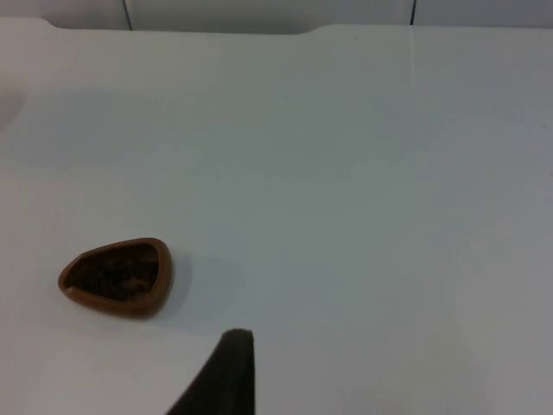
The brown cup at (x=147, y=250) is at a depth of 0.47 m.
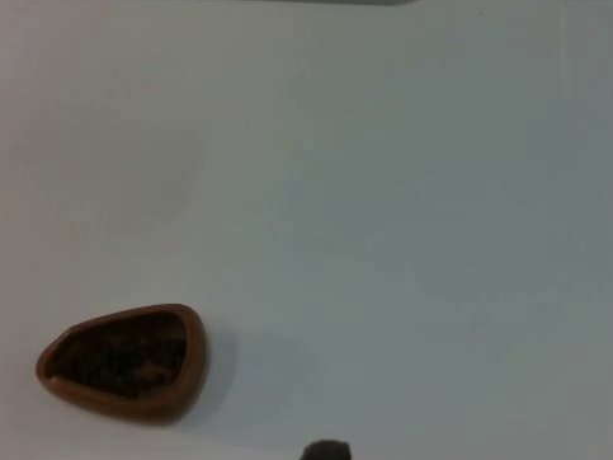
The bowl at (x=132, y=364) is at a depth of 0.46 m.
